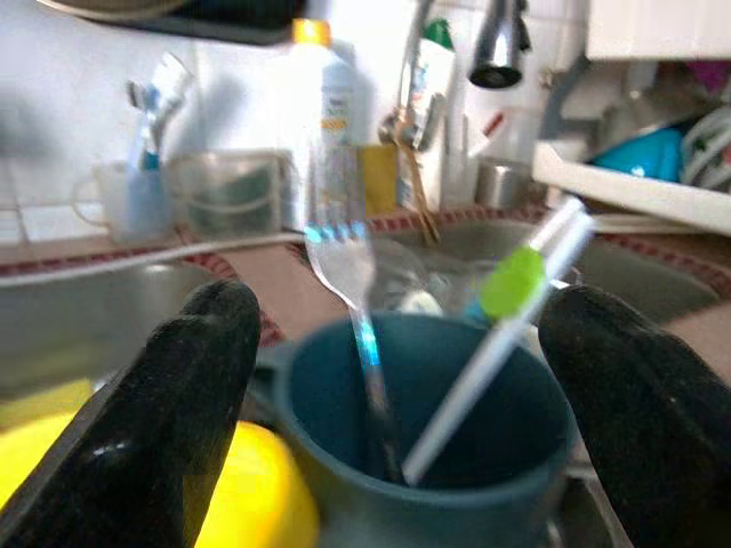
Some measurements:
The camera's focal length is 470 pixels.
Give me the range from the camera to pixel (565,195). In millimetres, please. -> 686 mm
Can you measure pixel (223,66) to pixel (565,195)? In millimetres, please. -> 503 mm
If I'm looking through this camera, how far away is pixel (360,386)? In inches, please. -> 6.7 in
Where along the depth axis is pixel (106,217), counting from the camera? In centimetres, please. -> 46.6 cm
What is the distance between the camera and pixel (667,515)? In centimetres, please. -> 6.4 cm
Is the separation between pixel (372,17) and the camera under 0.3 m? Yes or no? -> no
